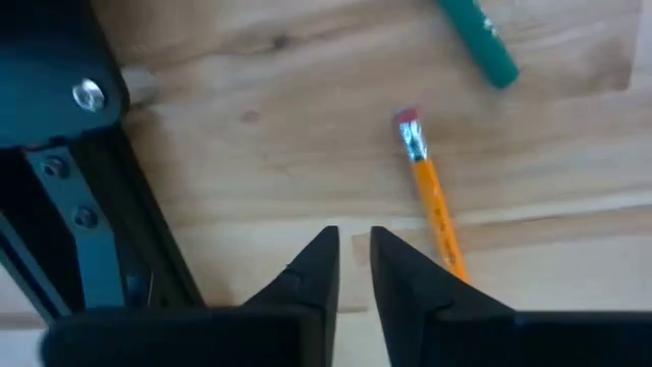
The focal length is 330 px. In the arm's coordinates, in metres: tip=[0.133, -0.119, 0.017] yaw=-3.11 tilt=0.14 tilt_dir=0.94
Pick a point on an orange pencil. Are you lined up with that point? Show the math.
Orange pencil: at (433, 194)
Spot straight below the gripper: (359, 205)
Offset right in the image ≈ 0.026 m
Offset up in the image ≈ 0.009 m
Image right, in the arm's axes = (cos(yaw), sin(yaw)) = (cos(-3.11), sin(-3.11)) = (-1.000, -0.032)
Image up, in the arm's axes = (-sin(yaw), cos(yaw)) = (0.032, -1.000)
Move = offset right × image right + offset up × image up = 0.026 × (-1.000, -0.032) + 0.009 × (0.032, -1.000) = (-0.026, -0.010) m
New position = tip + move = (0.133, -0.119) + (-0.026, -0.010) = (0.107, -0.129) m
Distance to move = √((-0.026)² + (-0.010)²) = 0.028 m
Lined up (within 0.02 m)? 0.028 ≥ 0.02, so no
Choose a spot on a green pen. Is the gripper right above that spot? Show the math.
Green pen: at (479, 41)
Spot straight below the gripper: (359, 205)
Offset right in the image ≈ 0.033 m
Offset up in the image ≈ 0.062 m
Image right, in the arm's axes = (cos(yaw), sin(yaw)) = (cos(-3.11), sin(-3.11)) = (-1.000, -0.032)
Image up, in the arm's axes = (-sin(yaw), cos(yaw)) = (0.032, -1.000)
Move = offset right × image right + offset up × image up = 0.033 × (-1.000, -0.032) + 0.062 × (0.032, -1.000) = (-0.031, -0.063) m
New position = tip + move = (0.133, -0.119) + (-0.031, -0.063) = (0.102, -0.182) m
Distance to move = √((-0.031)² + (-0.063)²) = 0.070 m
Lined up (within 0.02 m)? 0.070 ≥ 0.02, so no
